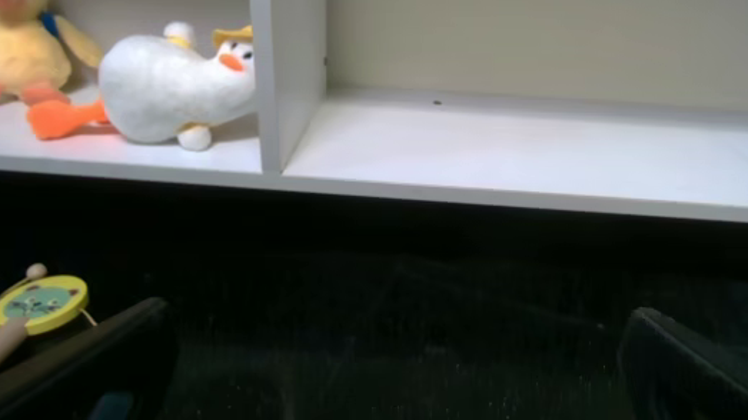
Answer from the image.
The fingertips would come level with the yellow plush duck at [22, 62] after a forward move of 295mm.
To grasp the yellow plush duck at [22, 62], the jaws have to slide left.
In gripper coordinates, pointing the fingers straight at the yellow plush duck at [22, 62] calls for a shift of 313mm to the left and 30mm down.
